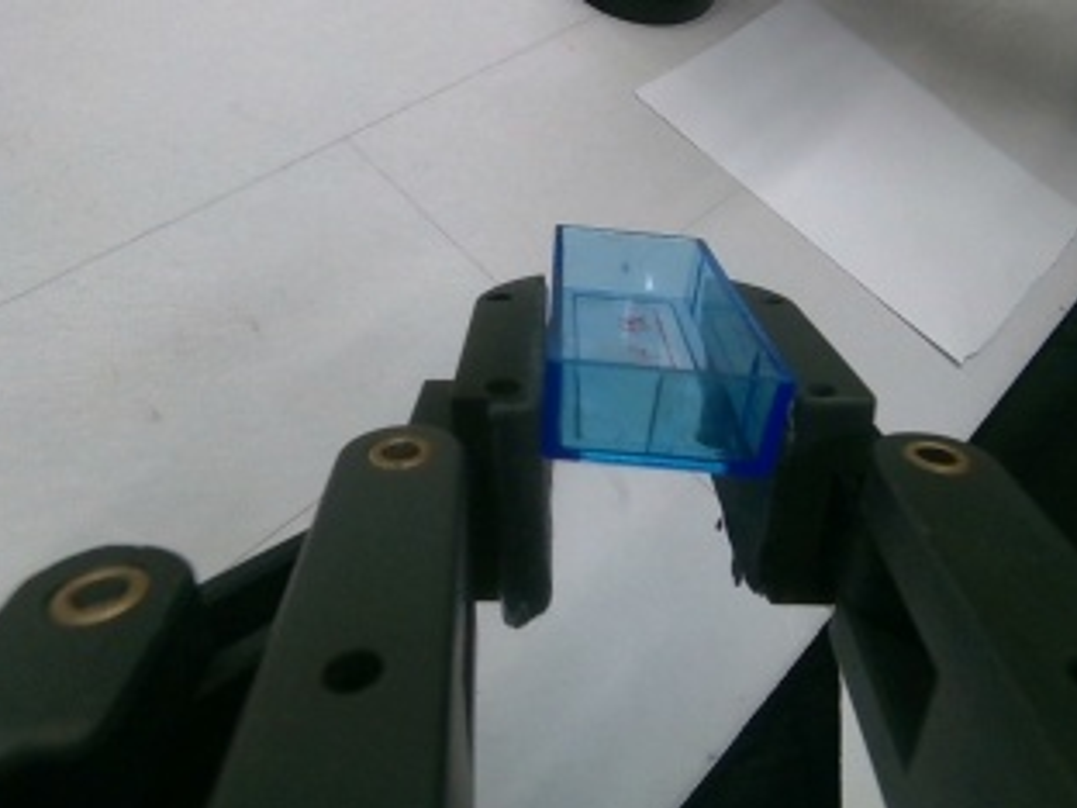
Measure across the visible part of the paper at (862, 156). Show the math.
Real span ≈ 14.4 cm
Opposite edges: (725, 42), (1022, 290)
Span in the image = √((1022 − 725)² + (290 − 42)²) = 387 px
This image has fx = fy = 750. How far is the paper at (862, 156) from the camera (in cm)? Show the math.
Depth = focal length × real span ÷ span in the image = 750 × 14.4 ÷ 387 = 27.9 cm
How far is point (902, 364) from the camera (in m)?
0.234
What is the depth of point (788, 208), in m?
0.255
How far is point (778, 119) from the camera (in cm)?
27.6
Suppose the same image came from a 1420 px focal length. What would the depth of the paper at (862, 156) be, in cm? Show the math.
Depth = focal length × real span ÷ span in the image = 1420 × 14.4 ÷ 387 = 52.8 cm
